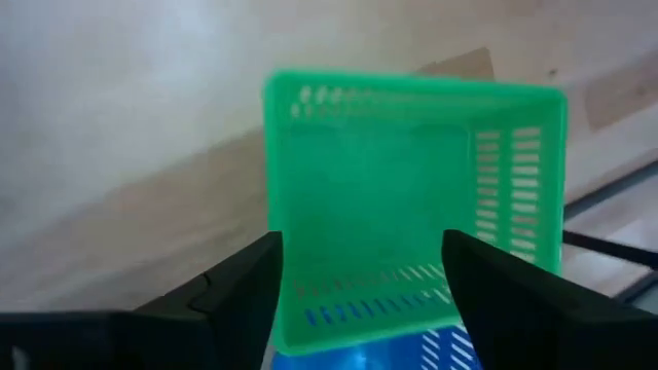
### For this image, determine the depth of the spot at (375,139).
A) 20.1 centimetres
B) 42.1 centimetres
A

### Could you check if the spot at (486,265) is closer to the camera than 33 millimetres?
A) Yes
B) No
B

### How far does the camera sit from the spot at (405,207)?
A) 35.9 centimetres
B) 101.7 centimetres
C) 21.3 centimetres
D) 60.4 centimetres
C

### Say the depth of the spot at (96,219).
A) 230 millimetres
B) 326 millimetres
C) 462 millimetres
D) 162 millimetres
D

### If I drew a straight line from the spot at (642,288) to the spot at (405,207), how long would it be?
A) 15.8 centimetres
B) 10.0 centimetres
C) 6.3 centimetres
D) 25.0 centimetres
D

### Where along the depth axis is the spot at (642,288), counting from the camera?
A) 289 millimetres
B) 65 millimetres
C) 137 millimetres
A

